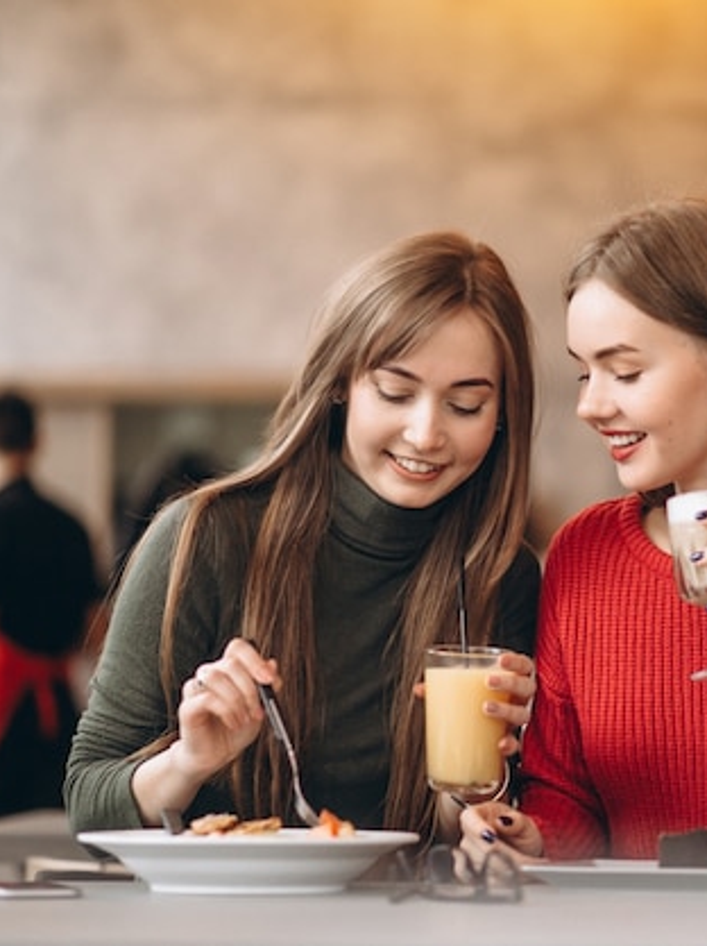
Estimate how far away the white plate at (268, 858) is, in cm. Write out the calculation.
Edge pixels: (78, 839), (418, 839)
Real size ≈ 30.4 cm
Apparent size = 418 - 78 = 340 px
Focal length ≈ 2090 px
Distance = focal length * real size / apparent size = 2090 * 30.4 / 340 = 186.9 cm
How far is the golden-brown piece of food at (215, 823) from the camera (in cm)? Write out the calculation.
Edge pixels: (189, 824), (241, 822)
Real size ≈ 4.9 cm
Apparent size = sqrt((241 - 189)^2 + (824 - 822)^2) = 52 px
Distance = focal length * real size / apparent size = 2090 * 4.9 / 52 = 196.9 cm
